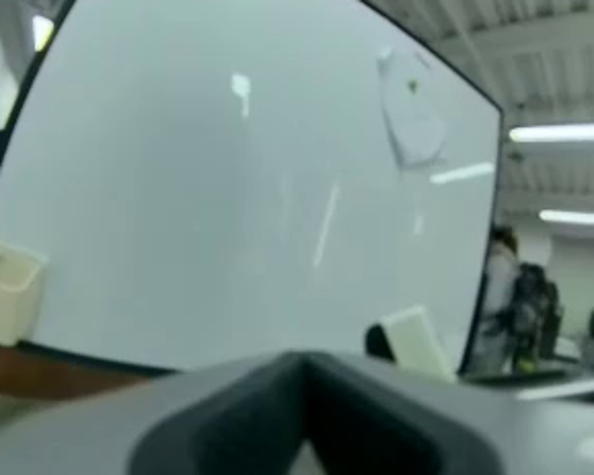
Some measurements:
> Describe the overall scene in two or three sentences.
A large, glossy whiteboard with a dark frame fills most of the view, with a sheet of paper attached near its upper right. The dark gripper is at the bottom of the picture, and a pale container sits at the left edge. On the right, a room with ceiling lights can be seen in the background.
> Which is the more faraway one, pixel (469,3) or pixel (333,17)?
pixel (469,3)
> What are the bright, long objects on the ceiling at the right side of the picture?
Ceiling lights
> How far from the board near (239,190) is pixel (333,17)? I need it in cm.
45.4
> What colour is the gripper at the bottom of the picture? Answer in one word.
Black
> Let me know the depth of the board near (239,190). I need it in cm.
53.8
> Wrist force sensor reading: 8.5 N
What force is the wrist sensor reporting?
8.5 N
